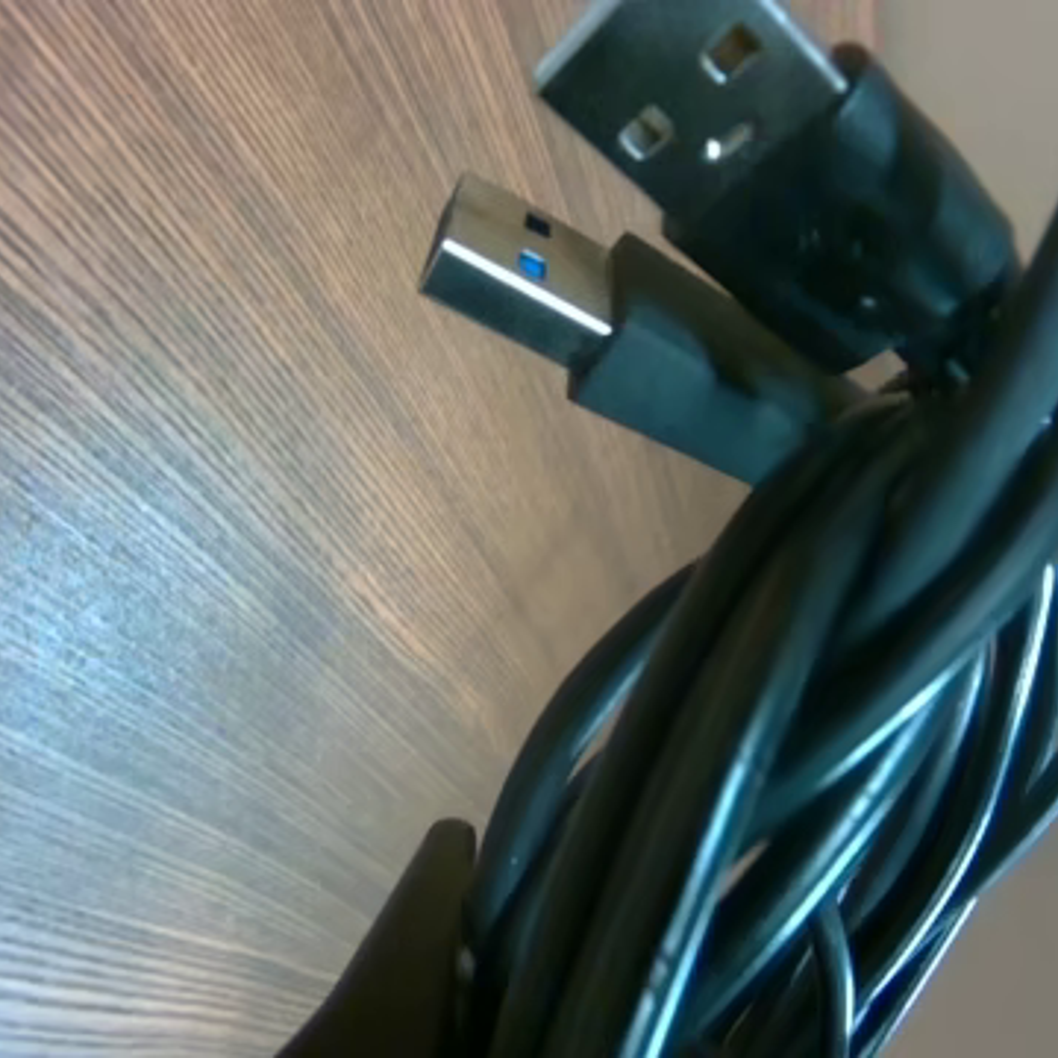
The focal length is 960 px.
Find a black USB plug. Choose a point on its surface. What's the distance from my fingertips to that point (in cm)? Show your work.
Where the fingertips would meet: pixel (501, 869), depth ~ 9.5 cm
Black USB plug: pixel (674, 365), depth ~ 9.4 cm
Forward = object depth - fingertip depth = 9.4 - 9.5 = -0.1 cm
Right of the fingertips ~ 1.7 cm
Down from the fingertips ~ -5.0 cm
Distance = sqrt(forward**2 + right**2 + down**2) = sqrt((-0.1)**2 + 1.7**2 + (-5.0)**2) = 5.3 cm
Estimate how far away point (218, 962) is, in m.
0.342
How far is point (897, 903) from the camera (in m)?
0.097
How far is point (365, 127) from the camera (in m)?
0.251
